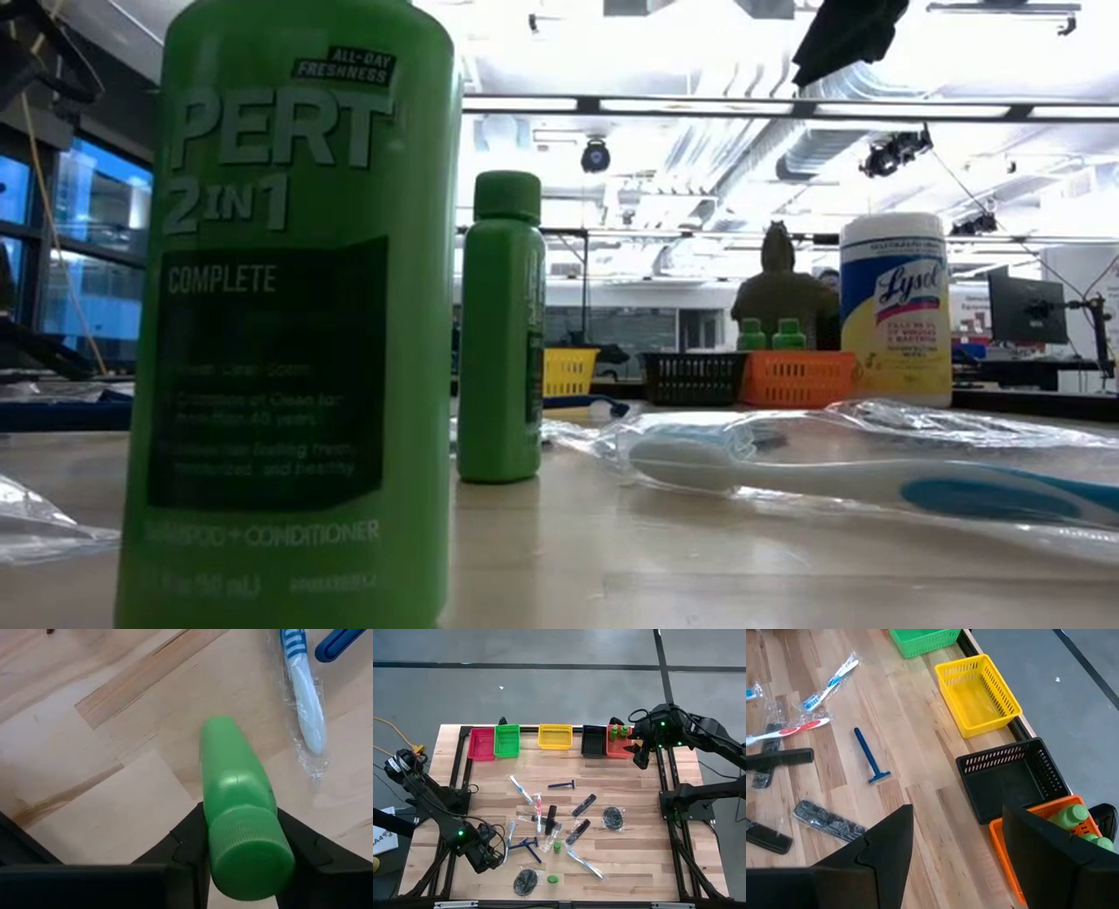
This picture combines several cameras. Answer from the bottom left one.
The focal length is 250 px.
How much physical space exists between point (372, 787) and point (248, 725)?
0.352ft

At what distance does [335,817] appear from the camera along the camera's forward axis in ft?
0.59

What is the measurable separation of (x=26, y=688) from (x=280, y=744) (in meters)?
0.15

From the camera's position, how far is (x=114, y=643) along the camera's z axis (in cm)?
13.2

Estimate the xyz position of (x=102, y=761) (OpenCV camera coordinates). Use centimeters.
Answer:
(-5.1, -0.4, 15.9)

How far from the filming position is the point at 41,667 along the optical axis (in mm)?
137

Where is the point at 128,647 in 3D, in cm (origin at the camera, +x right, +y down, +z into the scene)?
(-2.9, -6.3, 13.3)

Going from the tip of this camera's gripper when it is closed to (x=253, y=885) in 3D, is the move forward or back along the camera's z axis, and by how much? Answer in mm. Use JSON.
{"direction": "back", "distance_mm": 40}

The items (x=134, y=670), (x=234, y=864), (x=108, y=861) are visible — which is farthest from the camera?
(x=108, y=861)

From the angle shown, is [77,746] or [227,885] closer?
[227,885]

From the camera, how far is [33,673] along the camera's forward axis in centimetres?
13.8

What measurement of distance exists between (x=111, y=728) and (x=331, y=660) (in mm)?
128

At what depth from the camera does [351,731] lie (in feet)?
0.50

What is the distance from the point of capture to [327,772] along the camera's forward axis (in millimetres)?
164

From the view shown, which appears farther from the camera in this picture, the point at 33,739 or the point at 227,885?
the point at 33,739

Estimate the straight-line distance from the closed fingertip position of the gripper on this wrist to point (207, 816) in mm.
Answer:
29

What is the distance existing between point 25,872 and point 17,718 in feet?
0.45

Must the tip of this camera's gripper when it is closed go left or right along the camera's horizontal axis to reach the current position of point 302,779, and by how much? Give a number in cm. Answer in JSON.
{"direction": "right", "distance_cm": 5.9}

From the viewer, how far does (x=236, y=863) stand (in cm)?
6.5

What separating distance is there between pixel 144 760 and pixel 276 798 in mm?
94

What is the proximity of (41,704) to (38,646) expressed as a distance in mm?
29

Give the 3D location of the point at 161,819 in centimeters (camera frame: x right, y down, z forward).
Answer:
(-1.7, 3.6, 17.8)

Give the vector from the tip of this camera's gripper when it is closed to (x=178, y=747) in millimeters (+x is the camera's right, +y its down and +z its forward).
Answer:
(-26, -33, 48)

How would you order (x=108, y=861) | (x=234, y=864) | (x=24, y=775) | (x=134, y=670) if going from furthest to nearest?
(x=108, y=861)
(x=24, y=775)
(x=134, y=670)
(x=234, y=864)

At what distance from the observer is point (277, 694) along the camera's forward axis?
142mm

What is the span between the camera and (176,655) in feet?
0.44

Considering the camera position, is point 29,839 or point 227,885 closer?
point 227,885
